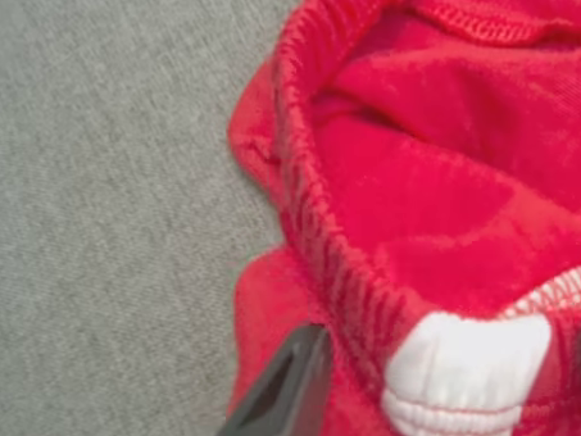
Which one is closer to the lens, pixel (131,16) or pixel (457,17), in this image?
Answer:
The closer one is pixel (457,17).
What's the camera's distance to pixel (148,36)?
Answer:
That's 171 mm.
Camera-to-pixel (395,153) range?
Answer:
Depth: 129 mm.
What's the depth to pixel (361,71)?
Answer:
About 135 mm from the camera.
How far is pixel (395,153) away from pixel (134,207)?
Answer:
Approximately 60 mm.
What's the camera's distance to pixel (134,207)?
Answer:
152 mm or so.
Work out how far pixel (278,166) is from the camera's viewpoint.
Answer:
Estimated at 139 mm.
